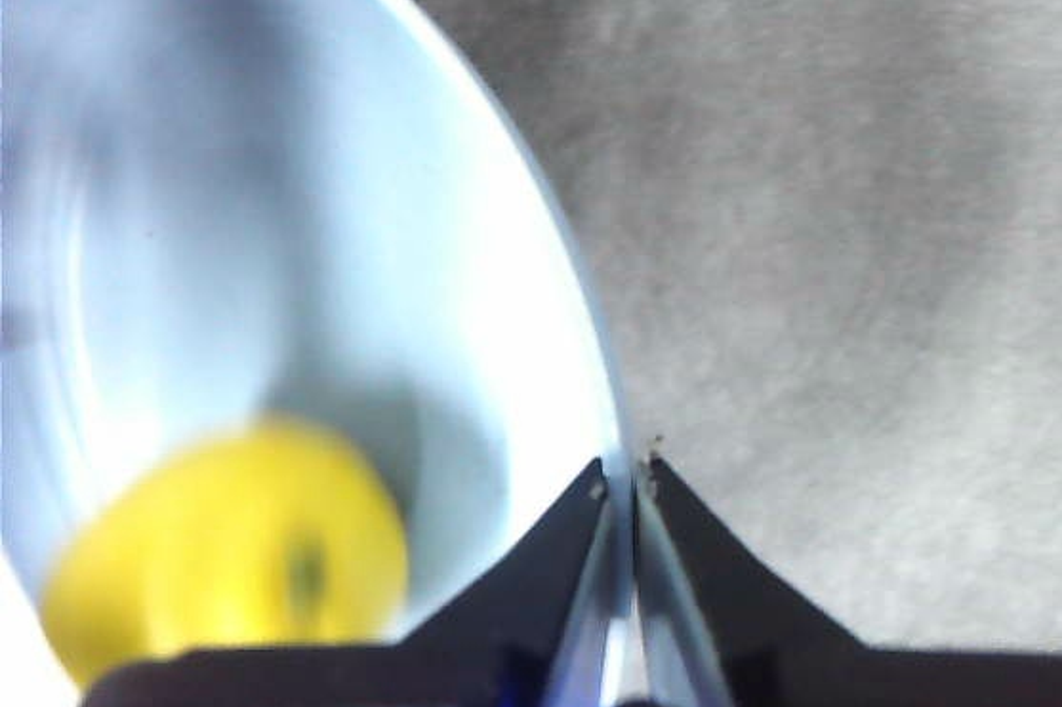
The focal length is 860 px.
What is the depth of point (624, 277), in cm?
26.2
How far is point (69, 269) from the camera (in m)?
0.197
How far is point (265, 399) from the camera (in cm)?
19.0
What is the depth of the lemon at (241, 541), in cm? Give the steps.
Physical size ≈ 7.2 cm
Opposite edges: (54, 572), (399, 515)
Apparent size = sqrt((399 - 54)^2 + (572 - 515)^2) = 350 px
Distance from the camera = focal length * physical size / apparent size = 860 * 7.2 / 350 = 17.7 cm
